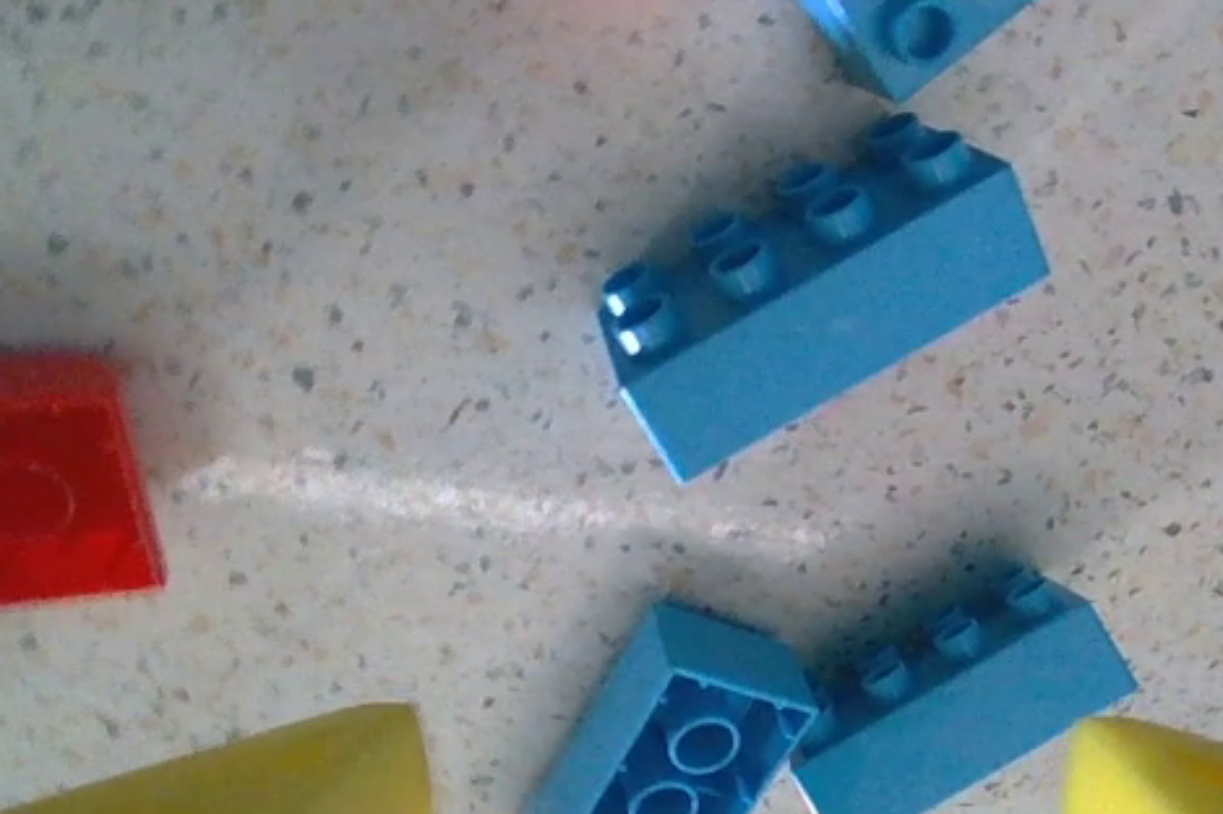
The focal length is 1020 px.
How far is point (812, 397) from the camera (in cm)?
14.9
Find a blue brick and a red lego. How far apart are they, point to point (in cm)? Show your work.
Blue brick: at (697, 718), depth ≈ 18.0 cm
Red lego: at (19, 491), depth ≈ 13.9 cm
Offset in the image plane ≈ 10.3 cm
Depth offset = 18.0 - 13.9 = 4.1 cm
Straight-line distance = √(offset in the image plane² + depth offset²) = √(10.3² + 4.1²) = 11.1 cm
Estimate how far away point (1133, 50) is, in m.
0.17
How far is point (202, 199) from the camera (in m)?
0.15
